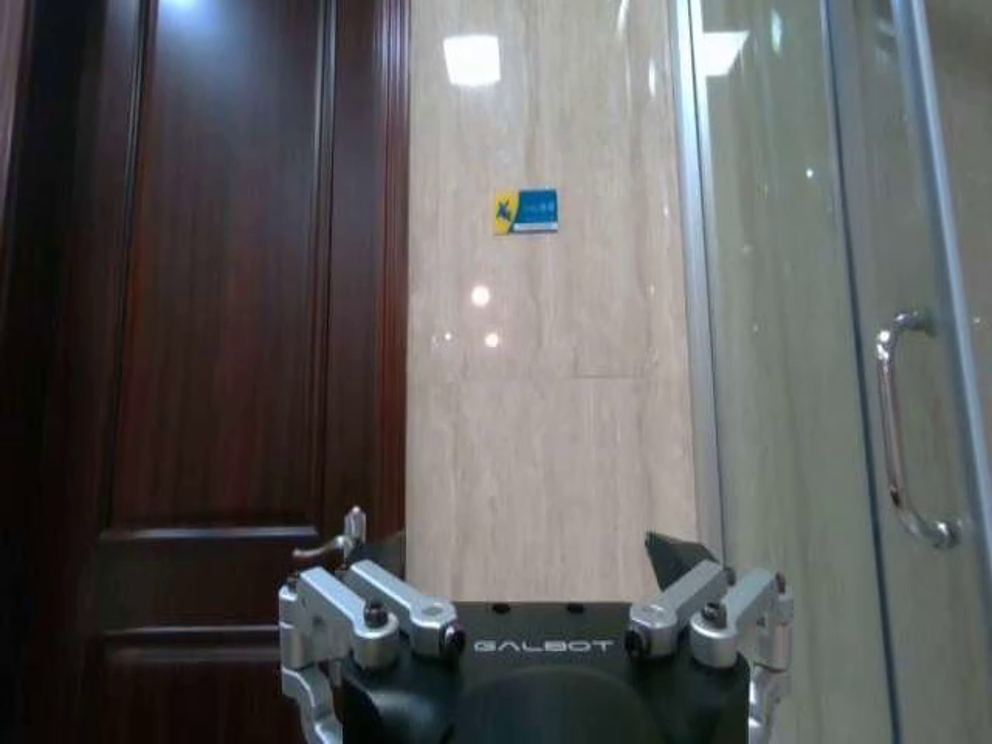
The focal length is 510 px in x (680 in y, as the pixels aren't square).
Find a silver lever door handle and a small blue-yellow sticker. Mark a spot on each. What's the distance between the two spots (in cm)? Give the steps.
Silver lever door handle: at (938, 533), depth ≈ 42.2 cm
Small blue-yellow sticker: at (518, 210), depth ≈ 92.0 cm
Difference across the image ≈ 47.1 cm
Depth difference = 92.0 - 42.2 = 49.8 cm
Total distance = √(difference across the image² + depth difference²) = √(47.1² + 49.8²) = 68.5 cm
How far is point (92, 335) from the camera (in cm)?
100.0
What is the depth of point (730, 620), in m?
0.124
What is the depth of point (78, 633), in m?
0.934
